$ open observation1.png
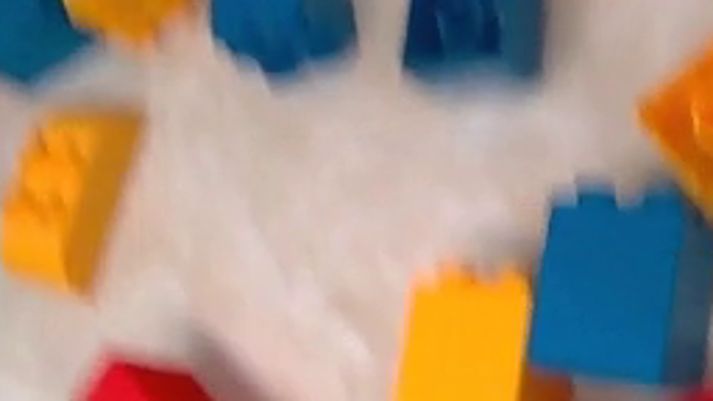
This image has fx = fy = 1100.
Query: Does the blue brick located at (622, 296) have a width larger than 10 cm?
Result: No
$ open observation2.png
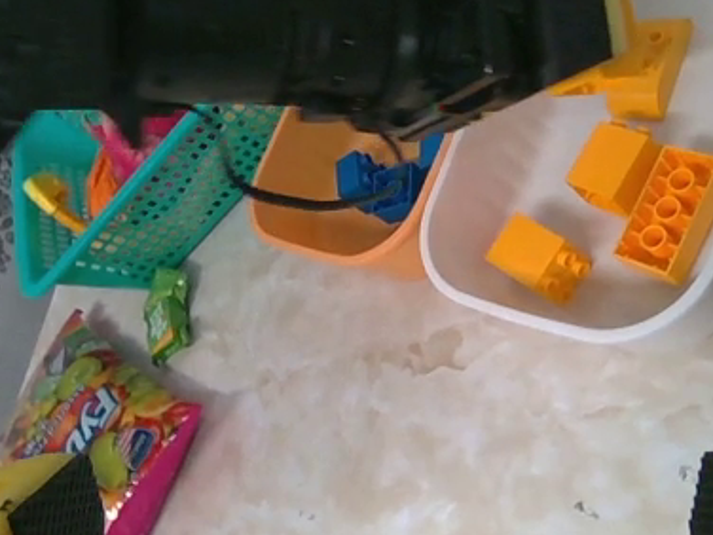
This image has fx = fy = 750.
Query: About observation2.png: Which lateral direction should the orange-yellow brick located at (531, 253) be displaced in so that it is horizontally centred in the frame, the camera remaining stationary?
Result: left
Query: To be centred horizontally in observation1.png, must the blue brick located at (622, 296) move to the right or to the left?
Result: left
